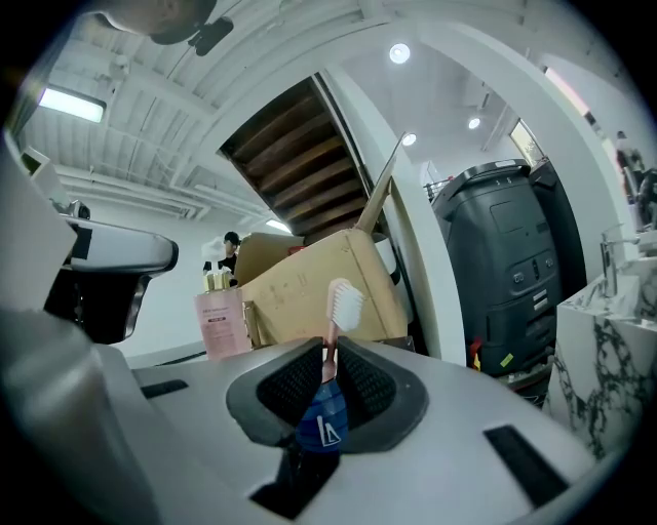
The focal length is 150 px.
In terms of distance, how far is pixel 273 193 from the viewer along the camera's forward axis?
1909 mm

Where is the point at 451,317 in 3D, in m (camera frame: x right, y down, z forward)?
(0.419, 0.195, 0.439)

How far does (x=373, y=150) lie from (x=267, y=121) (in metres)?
1.292

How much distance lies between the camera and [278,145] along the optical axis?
141.4cm

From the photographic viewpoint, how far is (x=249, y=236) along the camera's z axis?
0.553m

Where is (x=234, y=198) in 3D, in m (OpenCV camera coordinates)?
(-1.469, -0.971, 2.081)

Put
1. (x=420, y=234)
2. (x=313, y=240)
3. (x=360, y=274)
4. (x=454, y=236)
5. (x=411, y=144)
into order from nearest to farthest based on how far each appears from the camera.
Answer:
(x=360, y=274) → (x=420, y=234) → (x=454, y=236) → (x=313, y=240) → (x=411, y=144)

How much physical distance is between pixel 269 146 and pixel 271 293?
1807mm

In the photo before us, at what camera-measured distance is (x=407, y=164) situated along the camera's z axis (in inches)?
20.42

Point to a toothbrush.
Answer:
(343, 305)

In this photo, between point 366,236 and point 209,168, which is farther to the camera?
point 209,168

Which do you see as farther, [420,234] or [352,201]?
[352,201]

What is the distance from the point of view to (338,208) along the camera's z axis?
207.7 cm

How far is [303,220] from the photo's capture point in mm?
2289

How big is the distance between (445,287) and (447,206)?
0.402 metres

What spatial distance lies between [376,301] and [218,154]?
207.6 cm

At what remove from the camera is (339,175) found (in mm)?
1687

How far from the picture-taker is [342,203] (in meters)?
2.051
